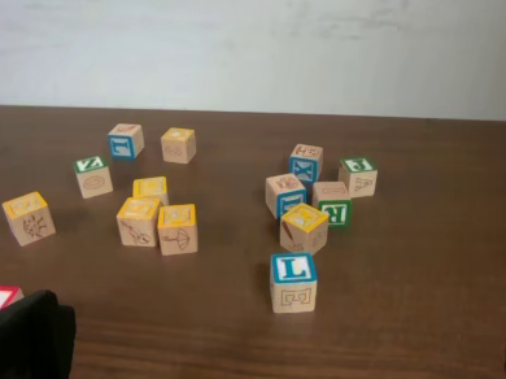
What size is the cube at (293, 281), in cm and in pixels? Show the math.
Actual span ≈ 4.1 cm
Edge pixels: (293, 253), (293, 312)
Apparent span = 312 - 253 = 59 px
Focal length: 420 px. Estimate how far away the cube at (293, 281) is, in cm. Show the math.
Distance from the camera = focal length · actual span / apparent span = 420 · 4.1 / 59 = 29.2 cm
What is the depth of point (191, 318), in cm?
30.2
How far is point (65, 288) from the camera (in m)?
0.324
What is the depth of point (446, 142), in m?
0.550
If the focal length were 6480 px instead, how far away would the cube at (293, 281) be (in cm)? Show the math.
Distance from the camera = focal length · actual span / apparent span = 6480 · 4.1 / 59 = 450.3 cm
